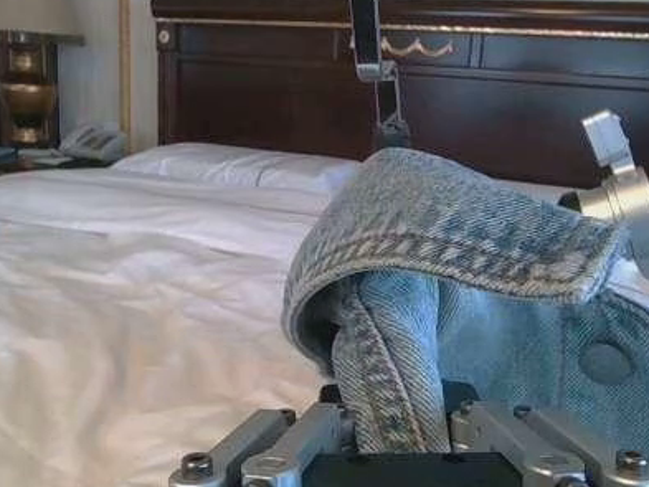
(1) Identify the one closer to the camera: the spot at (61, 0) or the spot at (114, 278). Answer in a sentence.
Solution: Between the spot at (114, 278) and the spot at (61, 0), the nearer to the camera turns out to be the spot at (114, 278).
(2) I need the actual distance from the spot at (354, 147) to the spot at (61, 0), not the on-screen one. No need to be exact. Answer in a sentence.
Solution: The real-world distance between the spot at (354, 147) and the spot at (61, 0) is approximately 1.3 meters.
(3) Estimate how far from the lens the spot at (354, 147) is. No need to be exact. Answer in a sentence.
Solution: From where the picture was taken, the spot at (354, 147) is about 2.2 meters away.
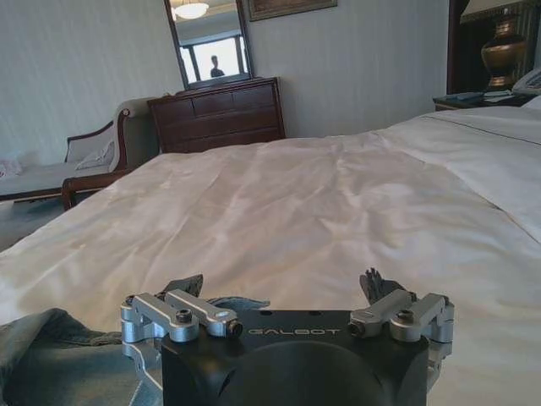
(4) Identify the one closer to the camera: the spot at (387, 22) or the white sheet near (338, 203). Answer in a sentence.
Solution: Between the white sheet near (338, 203) and the spot at (387, 22), the nearer to the camera turns out to be the white sheet near (338, 203).
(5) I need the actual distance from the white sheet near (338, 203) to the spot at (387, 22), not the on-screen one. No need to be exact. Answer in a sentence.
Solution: The real-world distance between the white sheet near (338, 203) and the spot at (387, 22) is approximately 3.0 meters.
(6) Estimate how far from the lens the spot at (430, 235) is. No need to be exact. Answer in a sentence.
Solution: From where the picture was taken, the spot at (430, 235) is about 0.5 meters away.
